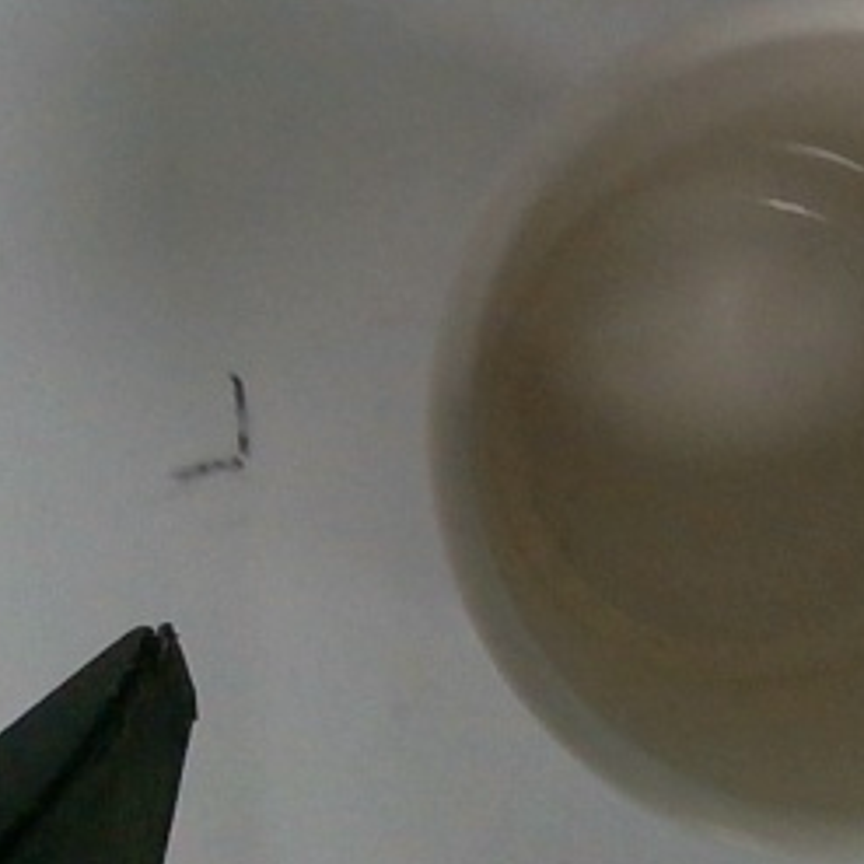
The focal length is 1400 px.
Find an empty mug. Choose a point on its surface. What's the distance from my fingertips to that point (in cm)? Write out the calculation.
Where the fingertips would meet: at (722, 640), depth ≈ 10.2 cm
Empty mug: at (855, 411), depth ≈ 23.6 cm
Forward = object depth - fingertip depth = 23.6 - 10.2 = 13.4 cm
Right of the fingertips ≈ 3.4 cm
Down from the fingertips ≈ -1.0 cm
Distance = √(forward² + right² + down²) = √(13.4² + 3.4² + (-1.0)²) = 13.9 cm
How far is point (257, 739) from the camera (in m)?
0.23
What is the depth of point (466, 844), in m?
0.23
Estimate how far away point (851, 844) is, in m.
0.15
